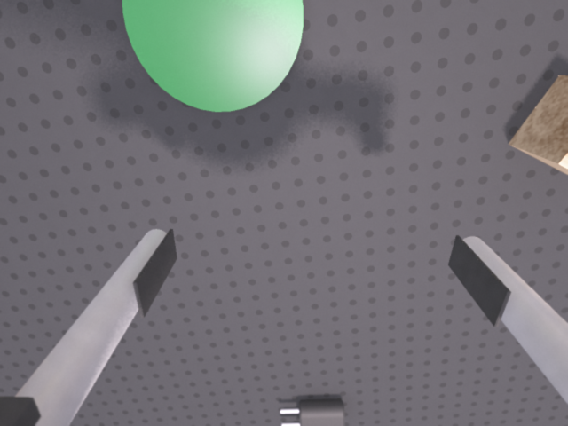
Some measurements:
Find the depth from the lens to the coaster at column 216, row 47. approximately 17.3 centimetres
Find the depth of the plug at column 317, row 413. approximately 28.0 centimetres
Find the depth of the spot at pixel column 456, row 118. approximately 19.1 centimetres
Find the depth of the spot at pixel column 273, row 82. approximately 18.0 centimetres
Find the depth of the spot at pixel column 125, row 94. approximately 18.7 centimetres
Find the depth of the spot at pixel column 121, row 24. approximately 17.3 centimetres
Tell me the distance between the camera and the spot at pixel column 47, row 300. approximately 25.0 centimetres
